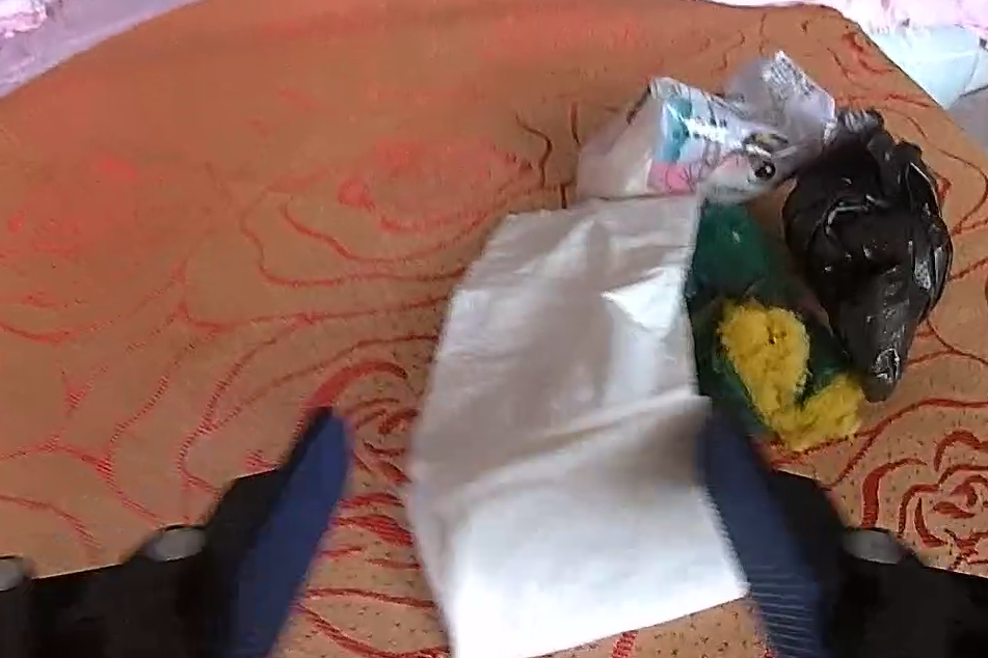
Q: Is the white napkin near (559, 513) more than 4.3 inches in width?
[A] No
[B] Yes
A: A
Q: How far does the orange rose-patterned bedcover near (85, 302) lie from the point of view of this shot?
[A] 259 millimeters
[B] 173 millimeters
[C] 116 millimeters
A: B
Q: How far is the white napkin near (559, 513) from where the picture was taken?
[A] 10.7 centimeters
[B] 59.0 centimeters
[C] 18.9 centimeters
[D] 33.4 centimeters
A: A
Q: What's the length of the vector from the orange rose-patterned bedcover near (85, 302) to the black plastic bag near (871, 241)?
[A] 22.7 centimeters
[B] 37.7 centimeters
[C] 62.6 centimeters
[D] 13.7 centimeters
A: A
